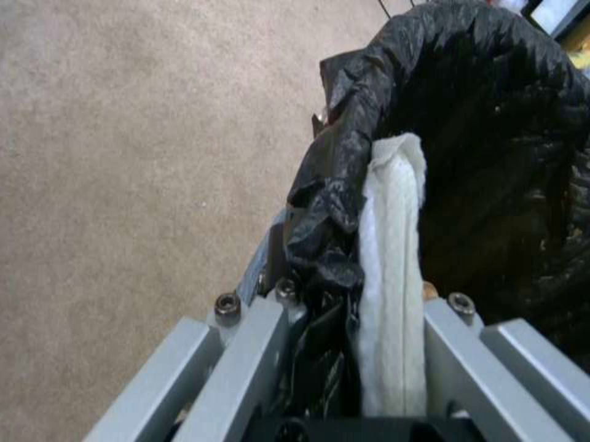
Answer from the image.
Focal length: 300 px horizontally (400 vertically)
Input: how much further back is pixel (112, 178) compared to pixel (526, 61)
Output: approx. 30.1 centimetres
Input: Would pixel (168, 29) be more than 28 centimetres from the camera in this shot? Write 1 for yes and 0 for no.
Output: 1
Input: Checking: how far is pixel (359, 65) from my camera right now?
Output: approx. 11.8 centimetres
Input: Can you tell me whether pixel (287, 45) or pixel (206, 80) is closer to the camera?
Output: pixel (206, 80)
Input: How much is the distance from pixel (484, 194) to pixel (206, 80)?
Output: approx. 56.6 centimetres
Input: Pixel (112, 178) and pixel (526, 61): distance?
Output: approx. 49.4 centimetres
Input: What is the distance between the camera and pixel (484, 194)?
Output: approx. 19.9 centimetres
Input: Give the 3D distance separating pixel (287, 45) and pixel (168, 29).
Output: approx. 31.4 centimetres
